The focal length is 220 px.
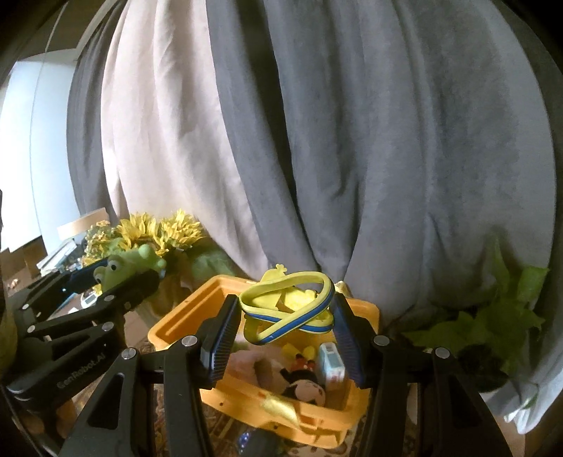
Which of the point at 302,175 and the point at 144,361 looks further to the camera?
the point at 302,175

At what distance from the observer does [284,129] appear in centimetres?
29.5

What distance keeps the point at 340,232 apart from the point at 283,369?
0.23m

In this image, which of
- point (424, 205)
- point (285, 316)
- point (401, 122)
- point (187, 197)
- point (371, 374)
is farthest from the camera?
point (187, 197)

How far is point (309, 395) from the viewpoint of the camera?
232mm

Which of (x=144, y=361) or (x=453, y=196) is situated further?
(x=453, y=196)

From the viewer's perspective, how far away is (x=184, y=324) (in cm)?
29.9

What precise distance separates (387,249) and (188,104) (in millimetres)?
436

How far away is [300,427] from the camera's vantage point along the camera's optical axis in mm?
155

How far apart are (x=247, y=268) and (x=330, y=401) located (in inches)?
12.10

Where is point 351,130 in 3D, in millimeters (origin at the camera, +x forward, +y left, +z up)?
(272, -95, 160)

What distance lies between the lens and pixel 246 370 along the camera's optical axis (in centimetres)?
26.8

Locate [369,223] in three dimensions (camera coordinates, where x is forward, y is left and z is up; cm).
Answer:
(24.6, -10.1, 2.2)

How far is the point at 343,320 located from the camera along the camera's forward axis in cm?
9.0

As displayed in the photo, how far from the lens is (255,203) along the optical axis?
339mm

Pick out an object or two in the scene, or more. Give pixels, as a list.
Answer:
- bendy yellow-blue band toy (289, 309)

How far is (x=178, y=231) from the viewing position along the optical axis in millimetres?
339

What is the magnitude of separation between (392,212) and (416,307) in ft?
0.74
